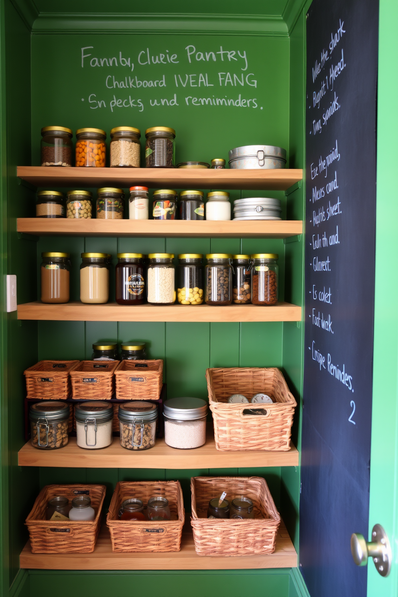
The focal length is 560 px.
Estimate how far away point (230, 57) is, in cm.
177.1
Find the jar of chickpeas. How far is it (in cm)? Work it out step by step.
Position in the image: (90, 147)
Opposite edges: (89, 128), (92, 167)
Size in the image = sqrt((92 - 89)**2 + (167 - 128)**2) = 39 px
Real size ~ 11.4 cm
Depth = focal length * real size / size in the image = 560 * 11.4 / 39 = 163.7 cm
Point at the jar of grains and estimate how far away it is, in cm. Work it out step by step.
Position in the image: (264, 279)
Opposite edges: (264, 304), (265, 253)
Size in the image = sqrt((265 - 264)**2 + (304 - 253)**2) = 51 px
Real size ~ 15.0 cm
Depth = focal length * real size / size in the image = 560 * 15.0 / 51 = 164.7 cm
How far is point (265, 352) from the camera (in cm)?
183.0
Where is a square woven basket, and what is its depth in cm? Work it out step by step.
Position in the image: (238, 415)
Opposite edges: (214, 368), (287, 449)
Size in the image = sqrt((287 - 214)**2 + (449 - 368)**2) = 109 px
Real size ~ 30.8 cm
Depth = focal length * real size / size in the image = 560 * 30.8 / 109 = 158.2 cm
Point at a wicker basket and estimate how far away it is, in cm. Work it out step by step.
Position in the image: (232, 528)
Opposite edges: (192, 500), (275, 535)
Size in the image = sqrt((275 - 192)**2 + (535 - 500)**2) = 90 px
Real size ~ 25.5 cm
Depth = focal length * real size / size in the image = 560 * 25.5 / 90 = 158.7 cm
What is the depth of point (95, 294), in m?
1.645
